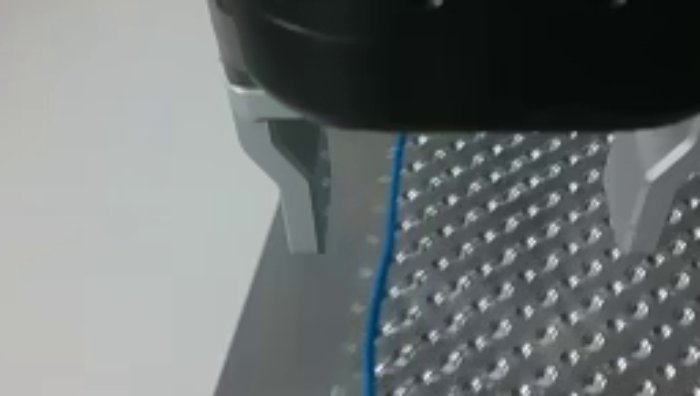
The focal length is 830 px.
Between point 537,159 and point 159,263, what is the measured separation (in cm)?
78.1

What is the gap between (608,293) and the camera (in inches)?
14.46

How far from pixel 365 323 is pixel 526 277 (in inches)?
3.12

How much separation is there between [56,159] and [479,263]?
1.015m

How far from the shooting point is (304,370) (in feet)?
1.128

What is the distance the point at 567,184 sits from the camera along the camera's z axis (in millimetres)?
414

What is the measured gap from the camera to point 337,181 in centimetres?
41.8

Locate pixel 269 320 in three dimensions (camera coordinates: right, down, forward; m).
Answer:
(-0.034, 0.053, 0.361)

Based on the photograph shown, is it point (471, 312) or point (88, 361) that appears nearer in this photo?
point (471, 312)

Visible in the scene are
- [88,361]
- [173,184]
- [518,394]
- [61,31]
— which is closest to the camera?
[518,394]

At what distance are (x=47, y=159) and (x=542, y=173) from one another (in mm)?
1005

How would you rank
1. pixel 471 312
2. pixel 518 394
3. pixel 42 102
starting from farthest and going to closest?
pixel 42 102 > pixel 471 312 > pixel 518 394

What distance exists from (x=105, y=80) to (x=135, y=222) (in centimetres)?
32.8

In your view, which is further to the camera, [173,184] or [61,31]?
[61,31]

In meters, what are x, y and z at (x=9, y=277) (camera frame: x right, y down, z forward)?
(-0.439, 0.103, 1.117)

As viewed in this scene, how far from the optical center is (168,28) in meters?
1.483

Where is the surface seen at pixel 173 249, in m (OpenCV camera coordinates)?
(-0.234, 0.069, 1.131)

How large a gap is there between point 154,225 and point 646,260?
0.884 metres

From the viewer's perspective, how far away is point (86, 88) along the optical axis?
137.3 cm

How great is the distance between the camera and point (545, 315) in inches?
14.17

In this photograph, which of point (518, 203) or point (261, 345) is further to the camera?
point (518, 203)

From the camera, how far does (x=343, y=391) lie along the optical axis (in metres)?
0.336

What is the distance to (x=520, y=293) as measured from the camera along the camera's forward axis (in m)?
0.368
